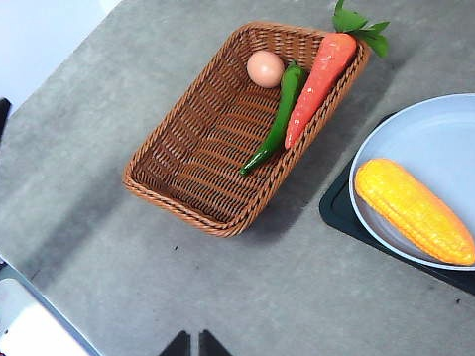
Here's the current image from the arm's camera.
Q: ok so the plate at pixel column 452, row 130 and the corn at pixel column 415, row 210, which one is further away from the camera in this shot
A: plate
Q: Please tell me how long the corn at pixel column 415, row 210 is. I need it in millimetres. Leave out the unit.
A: 134
